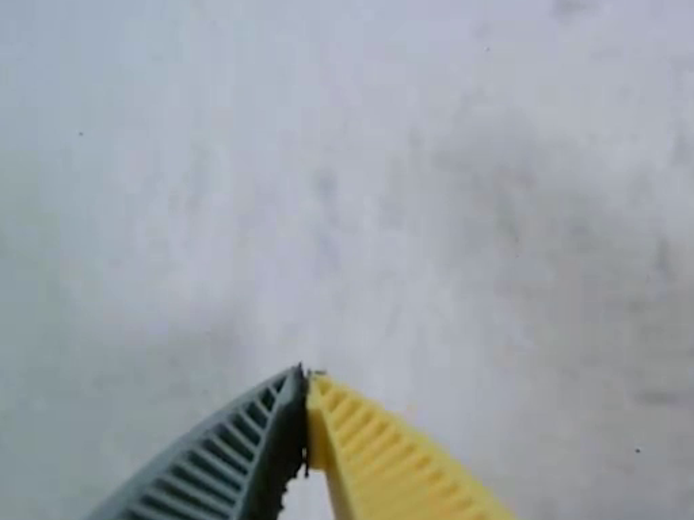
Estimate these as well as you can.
Prompt: What's the distance from my viewpoint to point (433, 160) in mm?
Response: 196 millimeters

Prompt: From where this photo was taken, how far away is point (266, 148) in mm?
Response: 200 millimeters

Prompt: Are the camera and point (590, 336) separated by more than 380 millimeters?
Response: no

Prompt: Checking: how far is point (180, 282) from my camera right now in mm?
Response: 183 millimeters

Prompt: Depth estimate for point (503, 354), please. Report lengths in mm.
Response: 172 millimeters

